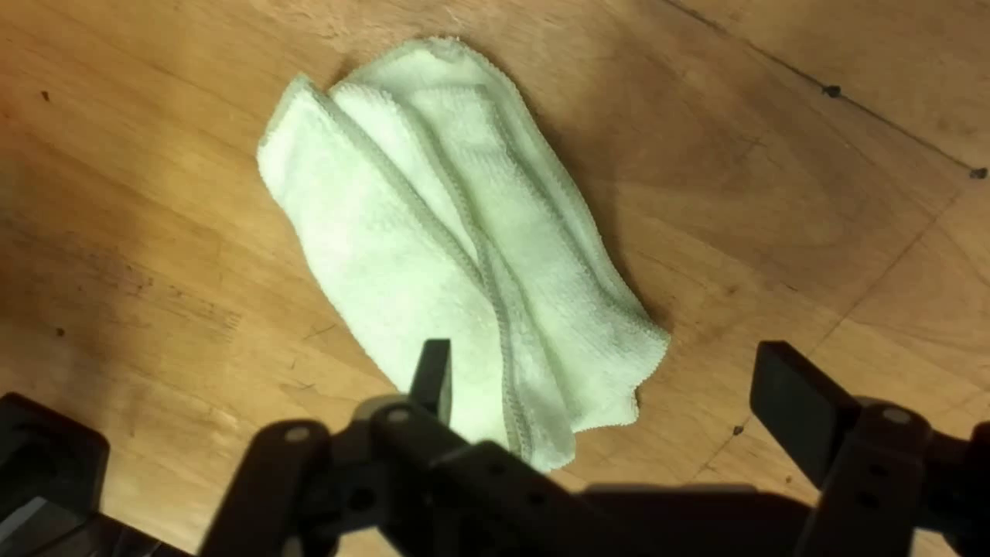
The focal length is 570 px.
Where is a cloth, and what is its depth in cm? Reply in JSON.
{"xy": [421, 184], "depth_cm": 22.6}
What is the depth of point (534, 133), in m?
0.231
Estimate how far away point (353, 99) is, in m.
0.222
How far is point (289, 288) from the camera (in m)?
0.302
